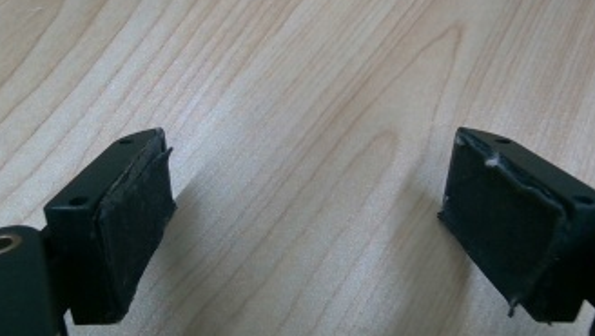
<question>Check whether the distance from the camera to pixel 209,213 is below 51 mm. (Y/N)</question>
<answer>N.</answer>
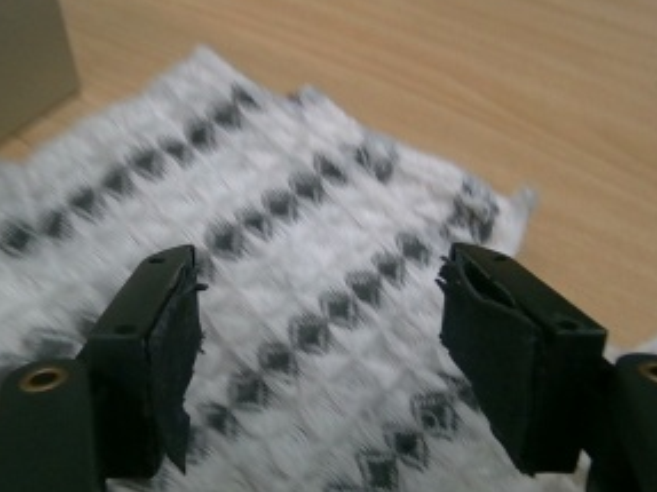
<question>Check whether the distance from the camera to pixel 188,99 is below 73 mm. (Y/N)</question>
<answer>N.</answer>
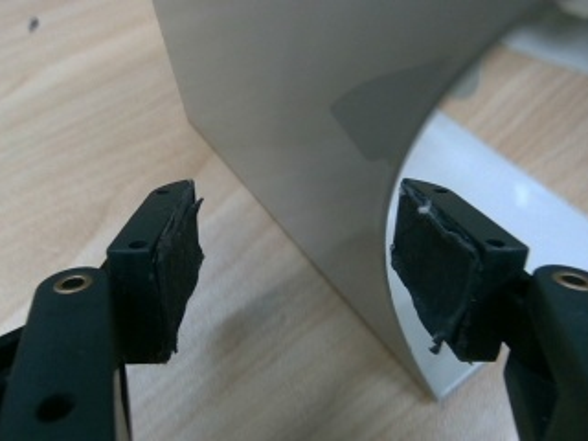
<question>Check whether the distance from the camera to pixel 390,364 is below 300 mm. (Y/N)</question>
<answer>Y.</answer>
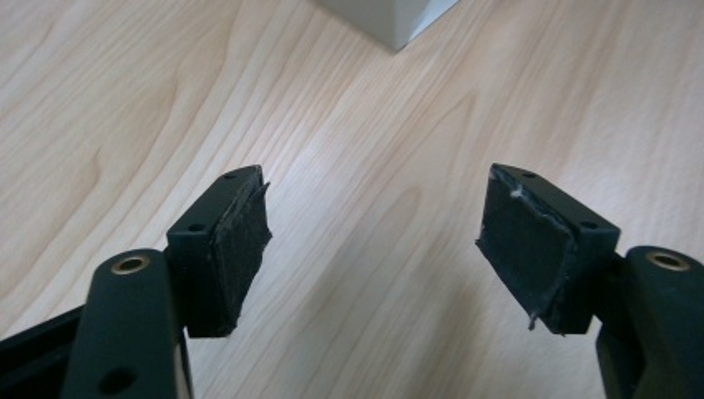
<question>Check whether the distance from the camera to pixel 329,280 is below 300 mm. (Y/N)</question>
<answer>Y.</answer>
